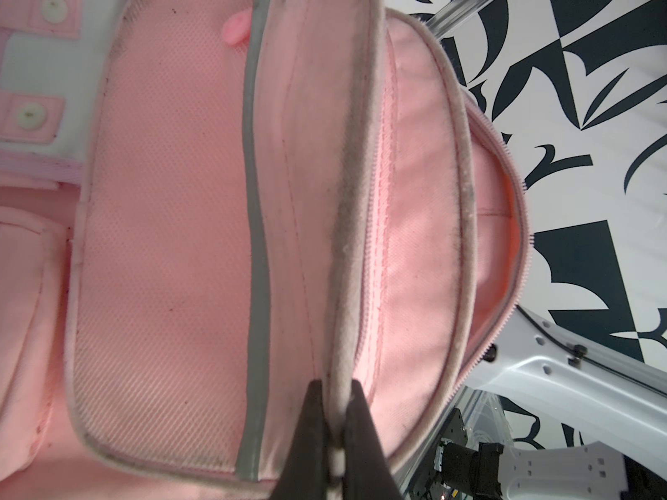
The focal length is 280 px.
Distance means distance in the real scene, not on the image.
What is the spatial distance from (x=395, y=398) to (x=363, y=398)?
0.099 feet

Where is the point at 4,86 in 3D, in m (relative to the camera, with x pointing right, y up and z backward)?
(-0.195, 0.091, -0.162)

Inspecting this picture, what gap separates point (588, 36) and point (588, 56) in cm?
3.2

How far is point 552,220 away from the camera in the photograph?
58.0cm

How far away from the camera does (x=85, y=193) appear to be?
0.134 meters

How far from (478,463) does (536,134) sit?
0.576m

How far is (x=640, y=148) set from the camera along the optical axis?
0.477m

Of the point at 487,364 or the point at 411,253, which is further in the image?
the point at 487,364

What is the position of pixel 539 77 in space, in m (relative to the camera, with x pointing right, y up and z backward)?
(0.405, 0.317, -0.542)

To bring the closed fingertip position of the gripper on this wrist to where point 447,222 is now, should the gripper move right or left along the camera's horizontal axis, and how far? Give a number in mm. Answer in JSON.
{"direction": "right", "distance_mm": 45}

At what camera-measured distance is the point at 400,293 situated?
107 millimetres

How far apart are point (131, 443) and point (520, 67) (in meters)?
0.765

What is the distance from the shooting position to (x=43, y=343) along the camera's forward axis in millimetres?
136

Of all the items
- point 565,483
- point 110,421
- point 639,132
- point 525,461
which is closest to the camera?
point 110,421

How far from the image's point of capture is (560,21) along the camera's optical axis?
504 mm

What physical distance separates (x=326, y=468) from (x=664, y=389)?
25.7 cm

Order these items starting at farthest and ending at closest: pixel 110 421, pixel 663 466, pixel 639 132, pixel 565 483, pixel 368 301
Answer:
pixel 639 132 → pixel 565 483 → pixel 663 466 → pixel 110 421 → pixel 368 301

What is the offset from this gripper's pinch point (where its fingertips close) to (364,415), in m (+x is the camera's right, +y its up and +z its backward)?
(0.010, 0.006, 0.019)

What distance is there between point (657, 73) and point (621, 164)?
0.442 ft

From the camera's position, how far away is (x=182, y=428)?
0.123m

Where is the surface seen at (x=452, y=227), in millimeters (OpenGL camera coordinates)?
(45, 8, -106)

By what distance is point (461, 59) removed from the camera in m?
0.621

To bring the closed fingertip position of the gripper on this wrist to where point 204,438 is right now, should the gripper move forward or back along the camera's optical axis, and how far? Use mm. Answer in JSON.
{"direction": "forward", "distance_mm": 25}

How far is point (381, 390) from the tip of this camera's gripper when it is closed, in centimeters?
2.1

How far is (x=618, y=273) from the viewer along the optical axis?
1.748ft

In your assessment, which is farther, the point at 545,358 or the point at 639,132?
the point at 639,132

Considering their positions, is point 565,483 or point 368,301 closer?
point 368,301
